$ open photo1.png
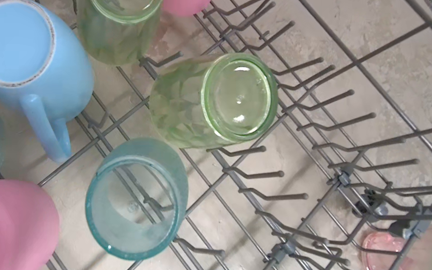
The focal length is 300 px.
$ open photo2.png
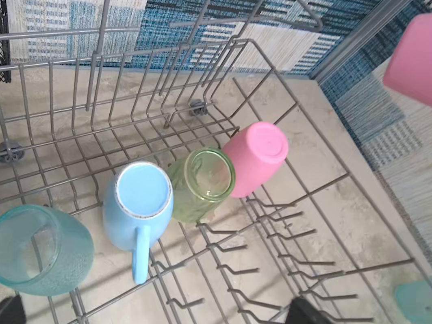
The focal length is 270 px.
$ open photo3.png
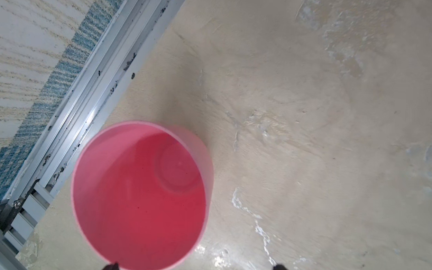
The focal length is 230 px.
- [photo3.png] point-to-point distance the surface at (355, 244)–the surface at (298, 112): 4.7 inches.
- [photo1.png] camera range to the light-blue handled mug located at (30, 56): 6.8 inches.
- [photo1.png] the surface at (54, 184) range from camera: 11.2 inches.
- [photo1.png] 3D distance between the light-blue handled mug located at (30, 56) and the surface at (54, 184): 6.1 inches.
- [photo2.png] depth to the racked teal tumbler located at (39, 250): 7.2 inches.
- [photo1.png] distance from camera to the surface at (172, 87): 10.2 inches.
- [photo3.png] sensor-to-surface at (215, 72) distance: 8.5 inches.
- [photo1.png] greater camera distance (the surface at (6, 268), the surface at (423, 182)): The surface at (423, 182).
